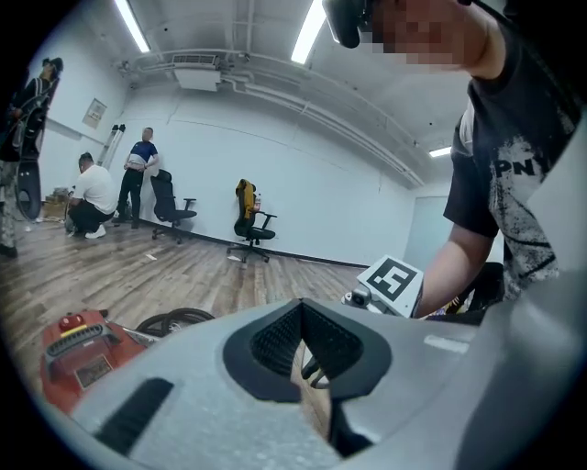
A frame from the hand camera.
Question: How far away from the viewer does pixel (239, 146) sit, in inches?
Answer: I'd estimate 90 in.

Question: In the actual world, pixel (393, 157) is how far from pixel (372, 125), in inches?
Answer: It's about 37 in.

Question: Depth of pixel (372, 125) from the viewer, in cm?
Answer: That's 261 cm.

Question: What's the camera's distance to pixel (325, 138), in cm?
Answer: Somewhere near 275 cm.

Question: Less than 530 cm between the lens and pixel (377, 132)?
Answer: yes

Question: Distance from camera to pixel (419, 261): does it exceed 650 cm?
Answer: no

